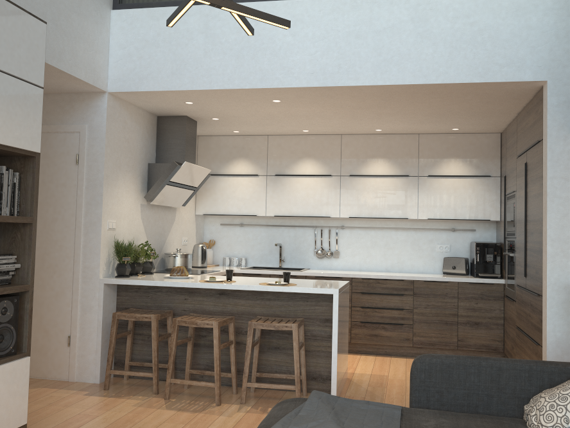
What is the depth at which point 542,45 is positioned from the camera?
4054 millimetres

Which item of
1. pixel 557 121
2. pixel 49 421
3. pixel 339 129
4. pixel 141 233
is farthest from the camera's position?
pixel 339 129

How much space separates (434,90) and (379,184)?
2.02m

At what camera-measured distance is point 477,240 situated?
20.9 ft

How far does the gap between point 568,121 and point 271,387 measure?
2.86m

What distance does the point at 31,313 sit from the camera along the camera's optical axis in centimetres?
338

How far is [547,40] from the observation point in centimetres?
405

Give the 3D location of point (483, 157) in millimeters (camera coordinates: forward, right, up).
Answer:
(6097, 2145, 606)

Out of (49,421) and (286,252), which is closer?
(49,421)

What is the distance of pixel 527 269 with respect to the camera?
4653 mm

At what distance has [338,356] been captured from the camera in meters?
4.36

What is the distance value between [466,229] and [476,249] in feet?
1.55

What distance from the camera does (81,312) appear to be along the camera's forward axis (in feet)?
15.6

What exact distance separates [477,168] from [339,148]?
153 centimetres

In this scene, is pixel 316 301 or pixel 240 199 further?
pixel 240 199

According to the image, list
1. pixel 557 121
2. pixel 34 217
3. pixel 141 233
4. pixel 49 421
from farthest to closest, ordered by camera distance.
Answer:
pixel 141 233
pixel 557 121
pixel 49 421
pixel 34 217

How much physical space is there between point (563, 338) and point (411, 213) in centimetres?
251

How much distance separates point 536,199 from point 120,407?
344 cm

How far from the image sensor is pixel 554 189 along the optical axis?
13.1ft

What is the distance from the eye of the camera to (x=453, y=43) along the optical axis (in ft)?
13.7

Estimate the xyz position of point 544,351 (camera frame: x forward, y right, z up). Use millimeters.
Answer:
(4031, 1846, -974)

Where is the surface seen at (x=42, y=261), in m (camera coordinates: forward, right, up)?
(4.84, -2.04, -0.40)
